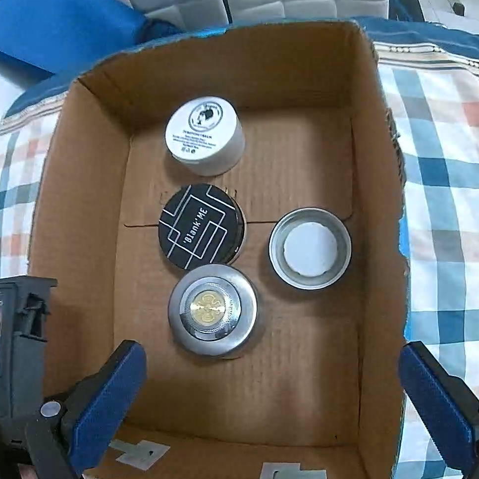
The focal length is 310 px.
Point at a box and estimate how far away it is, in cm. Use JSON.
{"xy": [316, 396], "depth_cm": 23.8}
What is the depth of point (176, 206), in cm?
25.2
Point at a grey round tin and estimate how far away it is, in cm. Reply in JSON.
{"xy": [214, 307], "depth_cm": 20.7}
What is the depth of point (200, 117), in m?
0.25
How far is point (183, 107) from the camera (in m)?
0.25
